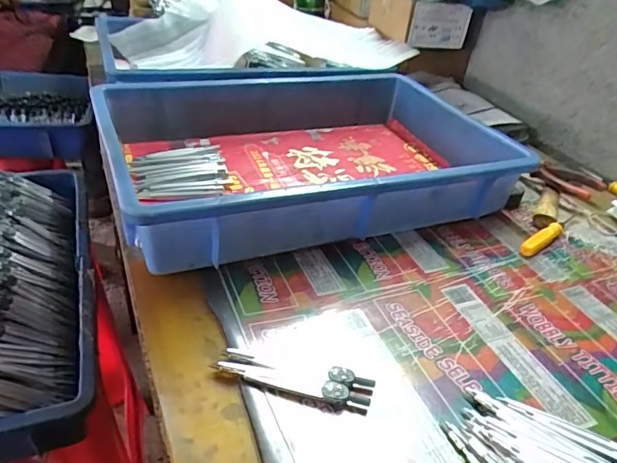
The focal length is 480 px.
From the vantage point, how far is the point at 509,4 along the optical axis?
0.737 m

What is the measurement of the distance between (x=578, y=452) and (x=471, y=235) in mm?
254

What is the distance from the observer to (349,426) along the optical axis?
32.9 centimetres

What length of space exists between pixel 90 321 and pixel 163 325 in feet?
0.532

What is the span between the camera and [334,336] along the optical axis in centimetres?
38.3

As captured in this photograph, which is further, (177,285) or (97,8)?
(97,8)

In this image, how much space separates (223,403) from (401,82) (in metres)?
0.526

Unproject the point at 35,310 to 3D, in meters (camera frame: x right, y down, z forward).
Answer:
(-0.292, 0.085, 0.519)

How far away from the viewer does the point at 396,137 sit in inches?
27.96

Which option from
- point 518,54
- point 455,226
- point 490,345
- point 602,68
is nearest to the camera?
point 490,345

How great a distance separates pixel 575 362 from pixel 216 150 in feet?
1.435

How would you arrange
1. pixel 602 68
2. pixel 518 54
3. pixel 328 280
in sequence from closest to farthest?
pixel 328 280, pixel 602 68, pixel 518 54

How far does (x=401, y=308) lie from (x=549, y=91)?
477 millimetres

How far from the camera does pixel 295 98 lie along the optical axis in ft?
2.187

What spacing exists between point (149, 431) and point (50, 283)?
21.67 inches

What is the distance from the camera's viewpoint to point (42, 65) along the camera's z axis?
1174mm

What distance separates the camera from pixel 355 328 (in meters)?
0.395

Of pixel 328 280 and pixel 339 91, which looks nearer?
pixel 328 280

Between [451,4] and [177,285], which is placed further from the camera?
[451,4]

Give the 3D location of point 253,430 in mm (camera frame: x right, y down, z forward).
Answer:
(-36, 129, 313)

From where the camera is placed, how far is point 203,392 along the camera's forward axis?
0.333 m

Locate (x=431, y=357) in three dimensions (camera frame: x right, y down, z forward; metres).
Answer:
(0.097, 0.099, 0.381)

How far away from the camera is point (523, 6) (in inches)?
27.99
